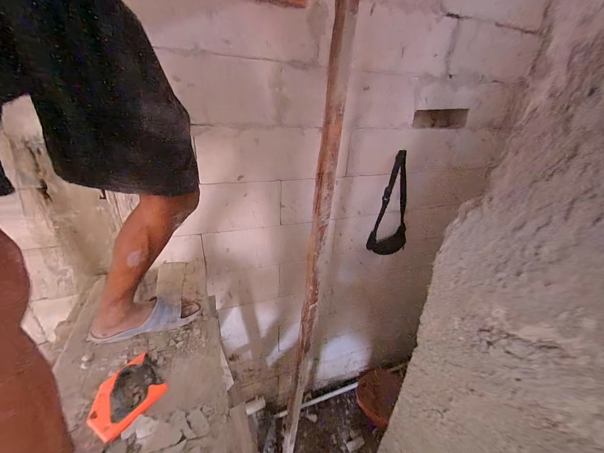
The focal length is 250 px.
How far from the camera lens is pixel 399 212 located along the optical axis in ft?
4.353

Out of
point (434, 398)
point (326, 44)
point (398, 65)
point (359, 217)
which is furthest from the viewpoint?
point (359, 217)

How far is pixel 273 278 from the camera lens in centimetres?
127.8

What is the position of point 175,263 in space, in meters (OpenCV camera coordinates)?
(-0.508, 0.149, 1.016)

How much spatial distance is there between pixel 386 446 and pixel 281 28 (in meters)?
1.130

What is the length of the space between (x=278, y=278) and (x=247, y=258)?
0.701 ft

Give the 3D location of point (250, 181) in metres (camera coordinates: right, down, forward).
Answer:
(-0.205, -0.179, 1.003)

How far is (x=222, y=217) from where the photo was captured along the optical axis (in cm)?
102.3

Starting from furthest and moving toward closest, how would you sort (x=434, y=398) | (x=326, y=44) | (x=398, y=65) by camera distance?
1. (x=398, y=65)
2. (x=326, y=44)
3. (x=434, y=398)

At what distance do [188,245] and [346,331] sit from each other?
1125 millimetres

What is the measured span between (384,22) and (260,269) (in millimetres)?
1161

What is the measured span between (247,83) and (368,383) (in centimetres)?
190.6

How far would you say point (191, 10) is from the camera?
2.491 ft

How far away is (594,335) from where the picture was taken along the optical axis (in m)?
0.176

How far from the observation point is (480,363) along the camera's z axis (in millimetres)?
252

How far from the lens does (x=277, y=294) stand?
1.315 m

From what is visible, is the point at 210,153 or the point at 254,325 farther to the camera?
the point at 254,325

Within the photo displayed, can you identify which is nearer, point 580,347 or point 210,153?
point 580,347

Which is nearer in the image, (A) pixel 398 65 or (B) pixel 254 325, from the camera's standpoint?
(A) pixel 398 65

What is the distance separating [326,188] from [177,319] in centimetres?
55.5

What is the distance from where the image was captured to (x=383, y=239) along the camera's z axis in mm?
1323

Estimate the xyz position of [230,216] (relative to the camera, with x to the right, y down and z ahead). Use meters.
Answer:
(-0.291, -0.041, 1.036)

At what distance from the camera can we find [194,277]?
95.5 centimetres
